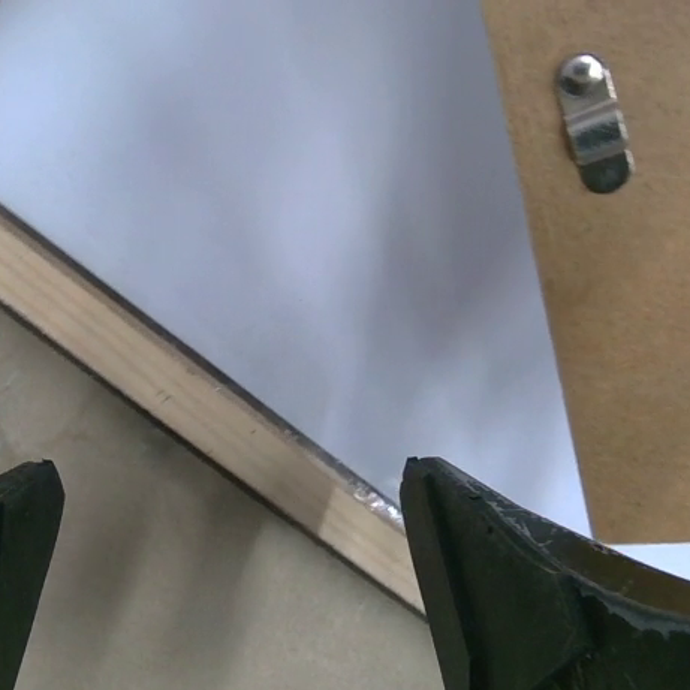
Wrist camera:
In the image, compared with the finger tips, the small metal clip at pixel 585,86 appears higher.
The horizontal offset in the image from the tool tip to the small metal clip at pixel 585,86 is 5.9 cm to the right.
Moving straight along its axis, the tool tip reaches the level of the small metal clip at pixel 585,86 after 2.0 cm.
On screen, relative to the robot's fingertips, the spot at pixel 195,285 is higher.
